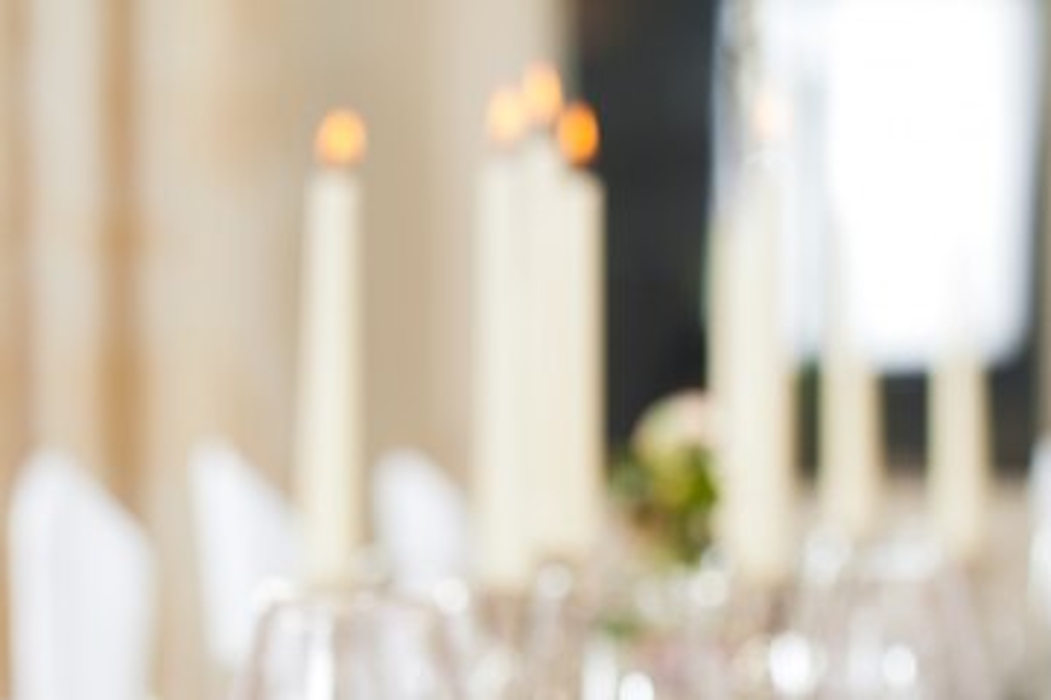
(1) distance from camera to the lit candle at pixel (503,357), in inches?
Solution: approx. 109.3 in
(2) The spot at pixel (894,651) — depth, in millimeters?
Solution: approx. 2680 mm
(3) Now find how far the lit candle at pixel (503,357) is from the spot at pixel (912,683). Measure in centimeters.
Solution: approx. 30.2 cm
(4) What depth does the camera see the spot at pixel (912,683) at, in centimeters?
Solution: approx. 267.8 cm
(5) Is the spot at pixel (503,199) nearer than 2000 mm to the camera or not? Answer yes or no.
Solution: no
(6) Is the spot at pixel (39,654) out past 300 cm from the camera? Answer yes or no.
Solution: yes
